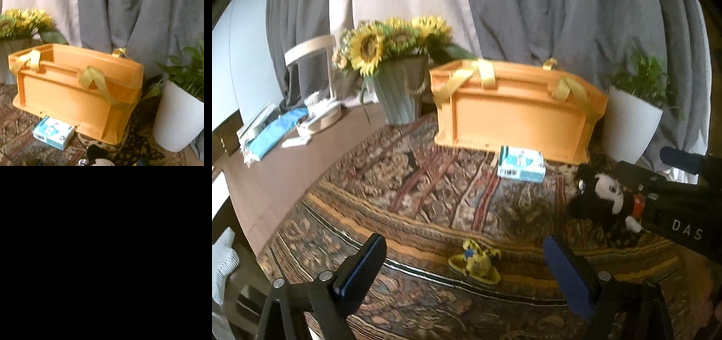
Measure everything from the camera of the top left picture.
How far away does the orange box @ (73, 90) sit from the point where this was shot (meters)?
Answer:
0.271 meters or so.
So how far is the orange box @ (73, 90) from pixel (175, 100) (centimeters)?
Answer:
Around 20.4 centimeters, point to point.
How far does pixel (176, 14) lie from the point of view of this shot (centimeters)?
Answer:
38.9 centimeters or so.
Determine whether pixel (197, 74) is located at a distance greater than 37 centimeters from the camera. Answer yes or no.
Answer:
No.
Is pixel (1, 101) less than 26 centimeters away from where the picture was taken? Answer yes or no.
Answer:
No.
